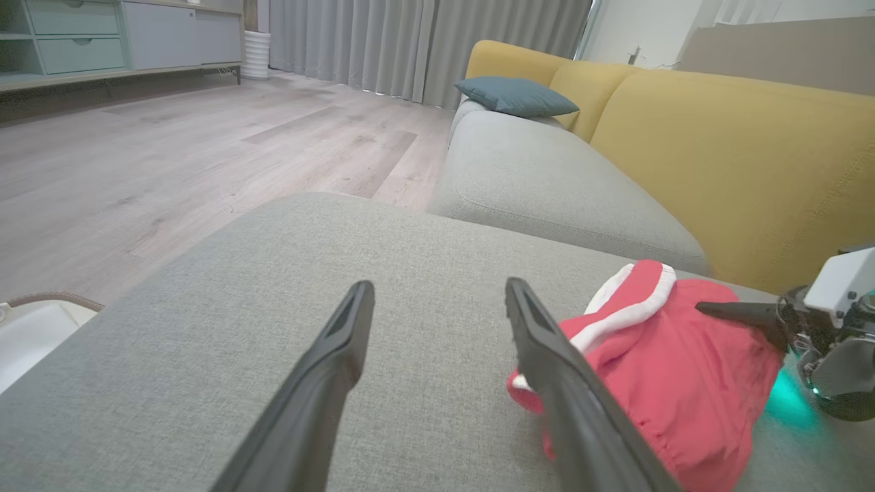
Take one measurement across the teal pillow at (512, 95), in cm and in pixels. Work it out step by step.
Actual span ~ 64.6 cm
Edge pixels: (457, 83), (578, 110)
Span in the image = sqrt((578 - 457)**2 + (110 - 83)**2) = 124 px
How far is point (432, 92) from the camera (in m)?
3.46
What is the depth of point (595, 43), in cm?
265.3
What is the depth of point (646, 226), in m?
0.66
